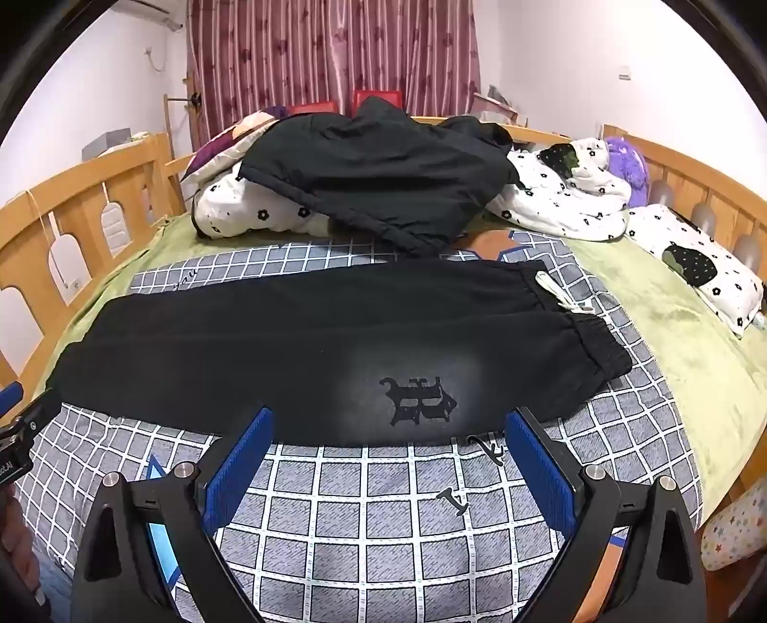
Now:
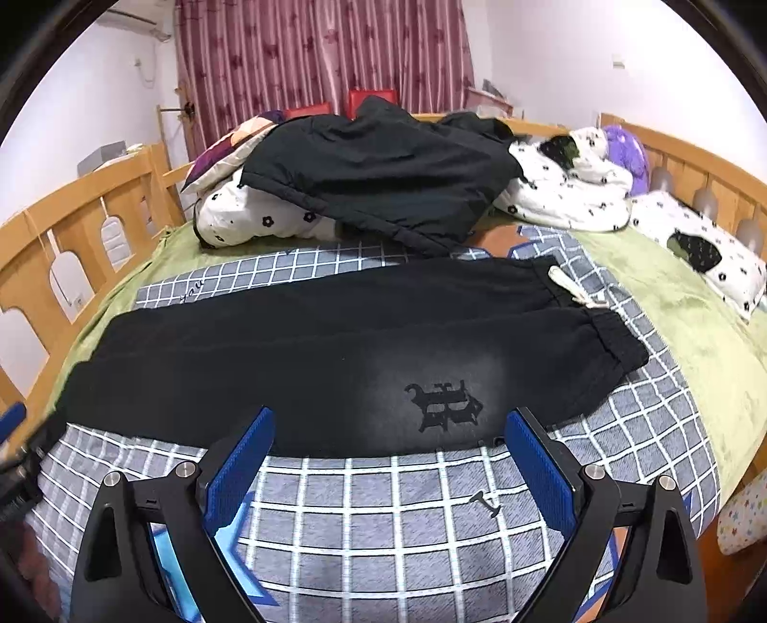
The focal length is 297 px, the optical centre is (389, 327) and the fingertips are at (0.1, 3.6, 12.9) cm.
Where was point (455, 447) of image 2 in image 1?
[427, 442]
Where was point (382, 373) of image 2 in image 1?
[361, 367]
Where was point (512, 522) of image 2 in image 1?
[479, 521]
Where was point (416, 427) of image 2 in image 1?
[388, 420]
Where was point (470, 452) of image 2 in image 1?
[441, 449]
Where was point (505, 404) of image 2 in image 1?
[480, 403]
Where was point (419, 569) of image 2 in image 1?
[381, 561]
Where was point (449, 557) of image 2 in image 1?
[413, 552]
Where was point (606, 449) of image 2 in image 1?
[582, 455]
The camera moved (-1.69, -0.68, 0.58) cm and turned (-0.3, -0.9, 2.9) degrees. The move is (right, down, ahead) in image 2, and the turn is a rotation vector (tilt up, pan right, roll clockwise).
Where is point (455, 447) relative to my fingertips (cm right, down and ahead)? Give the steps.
Match in image 1: (427, 442)
Lens distortion: too large to triangulate
Depth by eye ~ 25.5 cm
Right of the camera ~ 6.2 cm
Down from the camera ~ 11.2 cm
From the fingertips = (right, down, depth) - fingertips = (6.2, 11.2, 25.5) - (0.1, 3.6, 12.9) = (6.1, 7.6, 12.6) cm
Between the fingers? no
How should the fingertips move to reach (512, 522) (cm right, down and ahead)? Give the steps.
Match in image 1: (479, 521)
Lens distortion: too large to triangulate
Depth by eye ~ 19.1 cm
Right of the camera ~ 10.2 cm
Down from the camera ~ 16.2 cm
From the fingertips = (right, down, depth) - fingertips = (10.2, 16.2, 19.1) - (0.1, 3.6, 12.9) = (10.1, 12.6, 6.2) cm
Between the fingers? no
